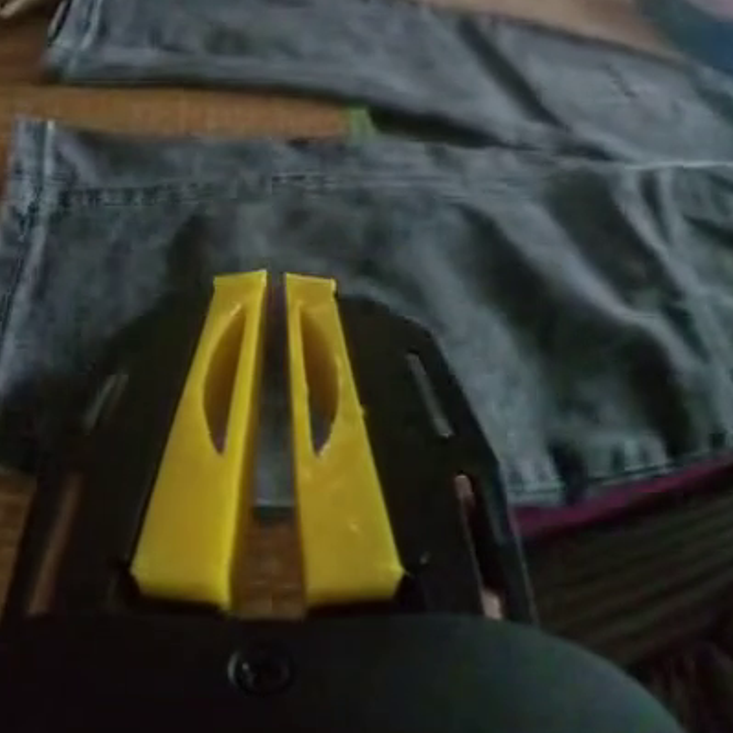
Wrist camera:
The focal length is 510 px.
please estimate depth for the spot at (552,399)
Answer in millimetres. 285 millimetres
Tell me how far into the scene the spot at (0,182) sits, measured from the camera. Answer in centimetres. 23.2 centimetres
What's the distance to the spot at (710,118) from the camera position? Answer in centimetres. 66.0 centimetres
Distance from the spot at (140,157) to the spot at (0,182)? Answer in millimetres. 85 millimetres
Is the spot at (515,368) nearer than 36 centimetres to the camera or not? Yes
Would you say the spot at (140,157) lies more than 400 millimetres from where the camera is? No
